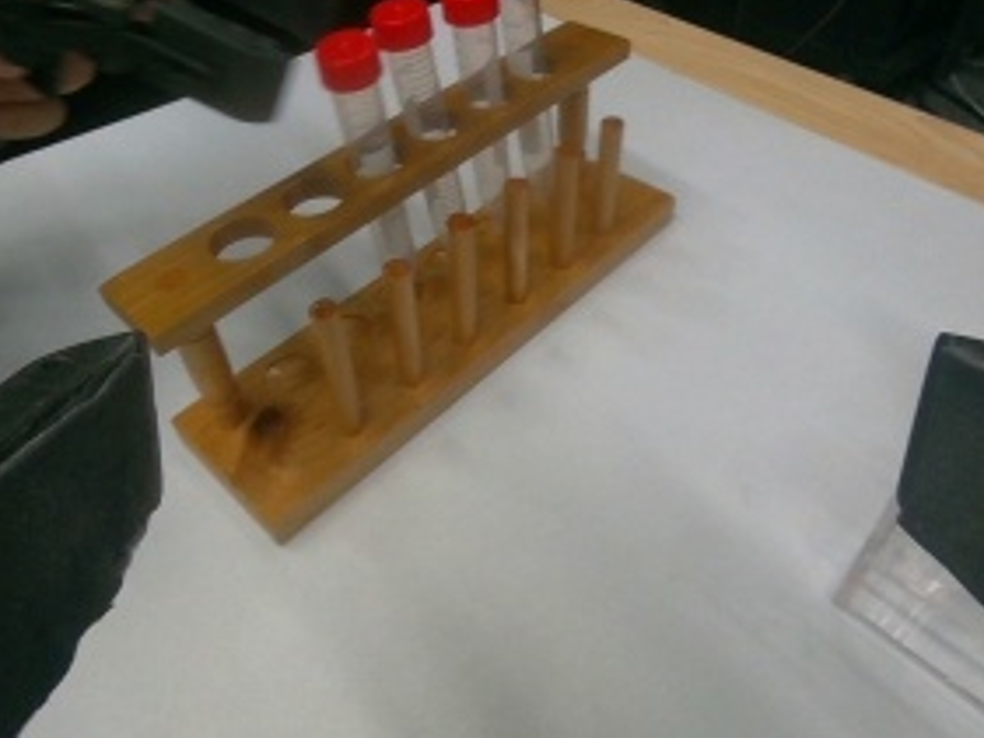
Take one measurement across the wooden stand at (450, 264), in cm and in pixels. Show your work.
Actual span: about 20.6 cm
Endpoints: (177, 420), (618, 169)
Span in the image = sqrt((618 - 177)^2 + (420 - 169)^2) = 507 px
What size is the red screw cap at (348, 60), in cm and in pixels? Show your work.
Actual span: about 1.9 cm
Endpoints: (340, 29), (355, 87)
Span in the image = sqrt((355 - 340)^2 + (87 - 29)^2) = 60 px
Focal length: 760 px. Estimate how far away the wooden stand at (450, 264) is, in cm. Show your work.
Distance from the camera = focal length * actual span / span in the image = 760 * 20.6 / 507 = 30.9 cm
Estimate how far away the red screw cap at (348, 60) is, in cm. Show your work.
Distance from the camera = focal length * actual span / span in the image = 760 * 1.9 / 60 = 24.1 cm
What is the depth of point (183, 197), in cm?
42.9
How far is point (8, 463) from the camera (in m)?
0.062
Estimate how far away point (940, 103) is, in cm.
156.7
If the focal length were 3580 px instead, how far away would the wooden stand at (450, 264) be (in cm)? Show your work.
Distance from the camera = focal length * actual span / span in the image = 3580 * 20.6 / 507 = 145.5 cm
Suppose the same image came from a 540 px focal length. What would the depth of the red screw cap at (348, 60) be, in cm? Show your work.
Distance from the camera = focal length * actual span / span in the image = 540 * 1.9 / 60 = 17.1 cm
